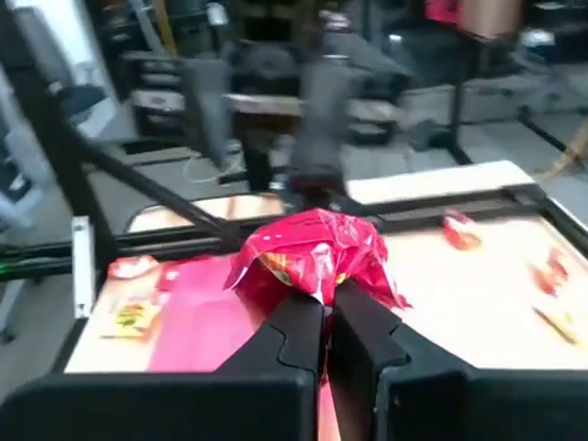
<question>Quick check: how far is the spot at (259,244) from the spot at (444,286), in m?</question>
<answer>0.510 m.</answer>
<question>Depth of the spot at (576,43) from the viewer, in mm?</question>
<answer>2194 mm.</answer>
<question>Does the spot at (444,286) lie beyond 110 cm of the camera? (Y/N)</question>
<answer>N.</answer>
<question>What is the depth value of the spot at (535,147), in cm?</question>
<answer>254.3 cm.</answer>
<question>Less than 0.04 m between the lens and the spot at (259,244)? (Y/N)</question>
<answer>N.</answer>
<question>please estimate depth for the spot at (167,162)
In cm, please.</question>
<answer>295.1 cm.</answer>
